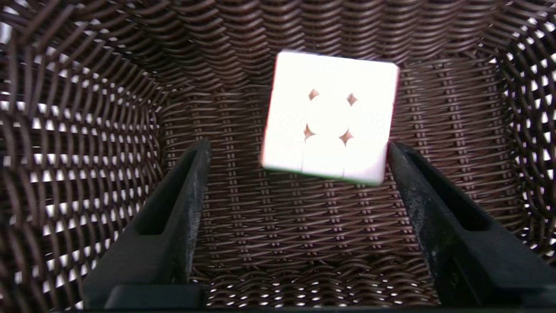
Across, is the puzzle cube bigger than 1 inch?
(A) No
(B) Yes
B

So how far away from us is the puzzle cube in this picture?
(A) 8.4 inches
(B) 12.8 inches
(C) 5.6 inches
C

